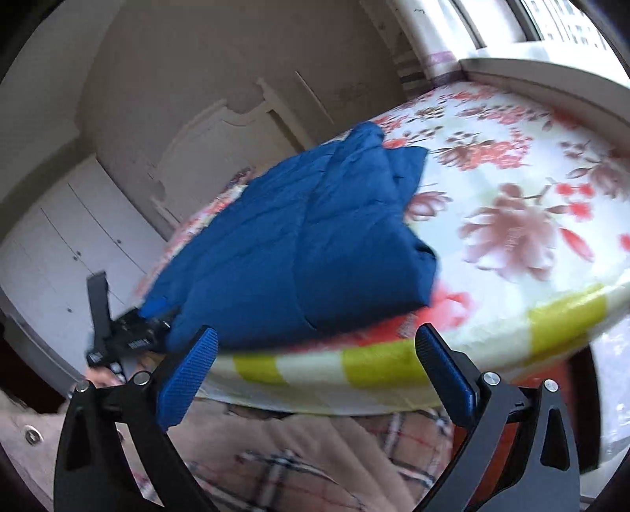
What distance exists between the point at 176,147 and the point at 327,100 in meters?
1.121

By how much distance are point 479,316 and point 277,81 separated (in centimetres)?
142.5

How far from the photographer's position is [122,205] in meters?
1.827

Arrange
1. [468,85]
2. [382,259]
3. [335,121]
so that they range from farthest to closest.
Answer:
1. [335,121]
2. [468,85]
3. [382,259]

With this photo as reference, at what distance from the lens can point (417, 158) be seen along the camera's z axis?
24.1cm

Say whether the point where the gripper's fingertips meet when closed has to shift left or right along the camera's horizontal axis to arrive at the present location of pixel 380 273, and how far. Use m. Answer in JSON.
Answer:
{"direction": "right", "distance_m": 0.036}

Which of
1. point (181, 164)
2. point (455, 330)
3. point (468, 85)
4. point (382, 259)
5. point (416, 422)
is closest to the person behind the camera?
point (455, 330)

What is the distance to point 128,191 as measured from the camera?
6.077ft

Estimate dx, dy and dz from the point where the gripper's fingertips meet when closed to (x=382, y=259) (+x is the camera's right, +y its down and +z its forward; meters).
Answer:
(0.037, -0.037, 0.008)

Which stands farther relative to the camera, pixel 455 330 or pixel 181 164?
pixel 181 164

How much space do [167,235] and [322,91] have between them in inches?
79.03

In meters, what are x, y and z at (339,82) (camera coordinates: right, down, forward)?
(0.120, -0.932, 1.013)

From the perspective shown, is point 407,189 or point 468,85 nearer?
point 407,189

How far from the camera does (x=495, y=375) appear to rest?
61mm

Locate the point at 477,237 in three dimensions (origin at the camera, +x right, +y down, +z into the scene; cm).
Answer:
(11.1, -1.6, 14.0)

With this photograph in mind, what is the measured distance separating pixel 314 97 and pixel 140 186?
1788 mm

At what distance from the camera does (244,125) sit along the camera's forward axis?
125.5 cm

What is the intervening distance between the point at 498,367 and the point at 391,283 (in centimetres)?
8.1

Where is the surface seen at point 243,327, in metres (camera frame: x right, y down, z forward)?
(-0.058, 0.053, 0.184)

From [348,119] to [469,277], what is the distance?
1.293 meters

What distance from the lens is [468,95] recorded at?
1.038 ft

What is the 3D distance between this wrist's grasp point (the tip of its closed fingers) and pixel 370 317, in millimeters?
35

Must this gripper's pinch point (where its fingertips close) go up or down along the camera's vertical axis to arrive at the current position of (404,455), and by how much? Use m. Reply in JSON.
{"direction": "down", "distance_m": 0.163}

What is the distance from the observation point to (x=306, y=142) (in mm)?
1276

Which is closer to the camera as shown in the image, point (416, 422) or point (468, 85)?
point (416, 422)

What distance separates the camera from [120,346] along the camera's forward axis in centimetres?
20.7

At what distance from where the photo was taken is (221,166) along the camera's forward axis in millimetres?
1484
